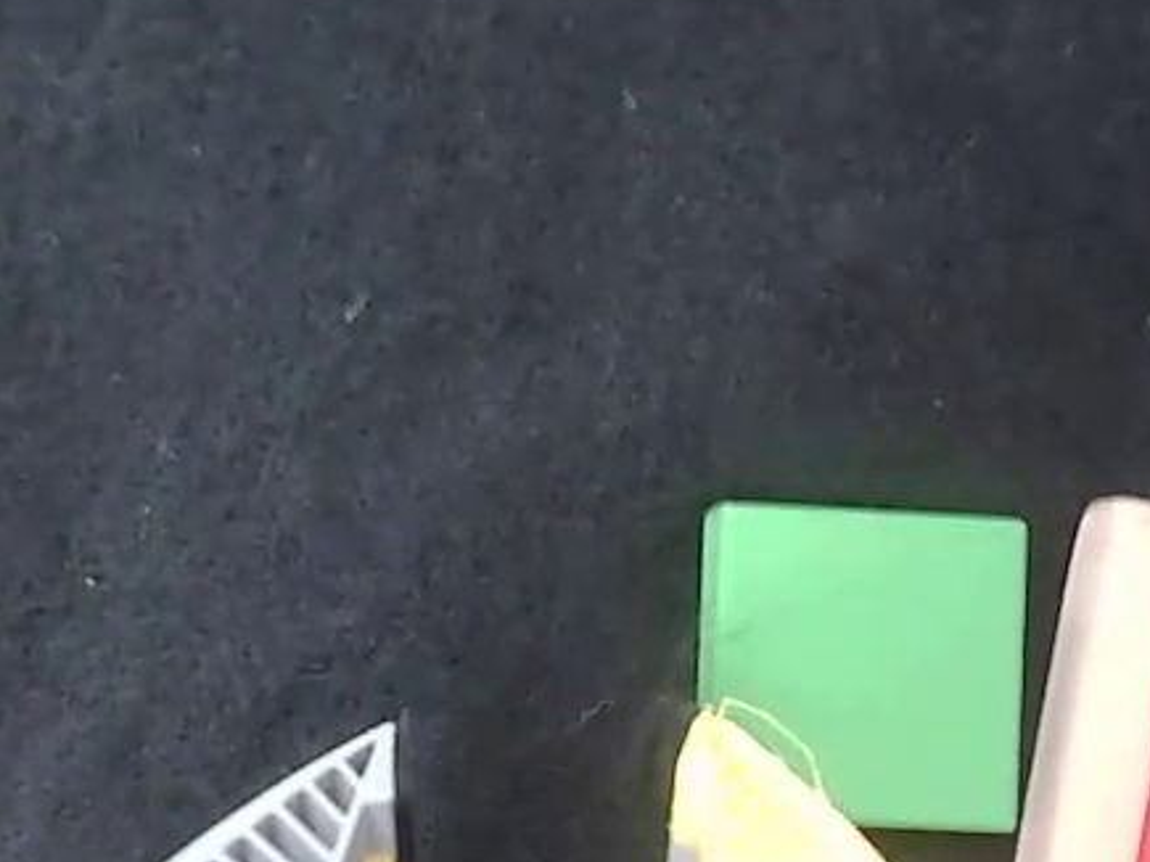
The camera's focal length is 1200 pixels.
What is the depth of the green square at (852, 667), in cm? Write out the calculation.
Physical span ≈ 3.5 cm
Endpoints: (696, 661), (1021, 674)
Span in pixels = sqrt((1021 - 696)^2 + (674 - 661)^2) = 325 px
Depth = focal length * physical span / span in pixels = 1200 * 3.5 / 325 = 12.9 cm
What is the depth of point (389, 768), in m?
0.122
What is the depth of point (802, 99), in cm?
14.1
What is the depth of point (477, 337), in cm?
13.9
